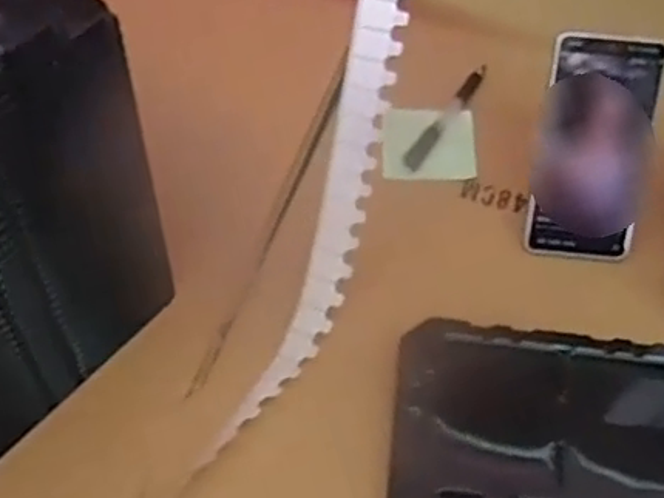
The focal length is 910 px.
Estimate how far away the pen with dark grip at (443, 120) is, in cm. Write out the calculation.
Edge pixels: (485, 66), (405, 169)
Real span ≈ 11.1 cm
Span in pixels = √((485 - 405)² + (169 - 66)²) = 130 px
Depth = focal length × real span / span in pixels = 910 × 11.1 / 130 = 77.7 cm
